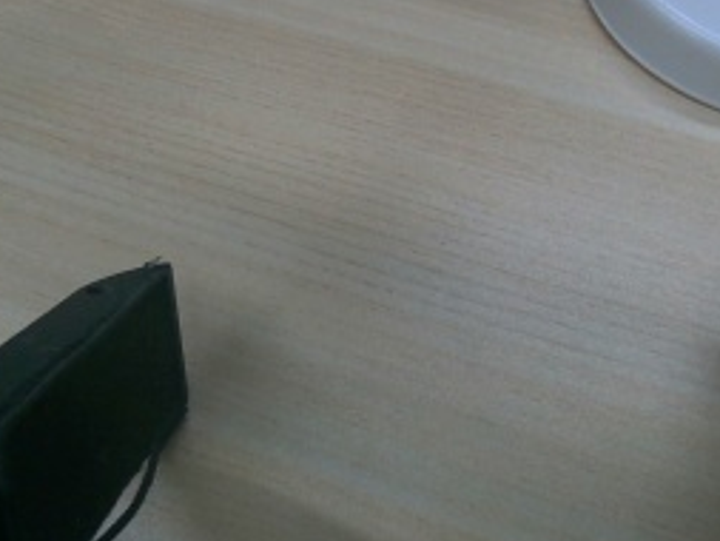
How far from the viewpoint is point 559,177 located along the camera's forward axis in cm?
11.2

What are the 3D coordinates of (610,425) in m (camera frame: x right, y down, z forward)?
(0.039, 0.024, 0.092)

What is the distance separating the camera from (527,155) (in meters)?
0.114

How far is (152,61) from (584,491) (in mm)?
116

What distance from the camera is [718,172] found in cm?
10.9

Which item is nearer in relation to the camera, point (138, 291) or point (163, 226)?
point (138, 291)

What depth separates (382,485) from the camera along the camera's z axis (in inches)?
3.63

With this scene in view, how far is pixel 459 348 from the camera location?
100 mm

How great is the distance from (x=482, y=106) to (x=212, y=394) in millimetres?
73

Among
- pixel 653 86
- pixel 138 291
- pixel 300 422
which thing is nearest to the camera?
pixel 138 291

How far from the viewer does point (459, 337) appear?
101 mm

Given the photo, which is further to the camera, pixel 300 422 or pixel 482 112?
pixel 482 112

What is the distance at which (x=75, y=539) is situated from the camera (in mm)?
65

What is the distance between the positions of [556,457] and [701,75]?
0.078 metres

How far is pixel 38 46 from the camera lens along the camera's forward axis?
13.6 cm

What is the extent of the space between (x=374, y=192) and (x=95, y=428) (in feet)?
0.208

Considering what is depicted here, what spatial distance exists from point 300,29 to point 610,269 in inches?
3.21

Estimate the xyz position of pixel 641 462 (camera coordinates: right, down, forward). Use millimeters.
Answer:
(42, 29, 90)

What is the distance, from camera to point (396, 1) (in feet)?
0.440

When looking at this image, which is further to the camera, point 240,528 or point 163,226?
point 163,226

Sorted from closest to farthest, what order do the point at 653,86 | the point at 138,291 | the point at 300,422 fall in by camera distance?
the point at 138,291, the point at 300,422, the point at 653,86

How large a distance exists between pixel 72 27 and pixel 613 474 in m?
0.138

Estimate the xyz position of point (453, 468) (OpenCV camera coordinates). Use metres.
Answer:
(0.014, 0.029, 0.092)
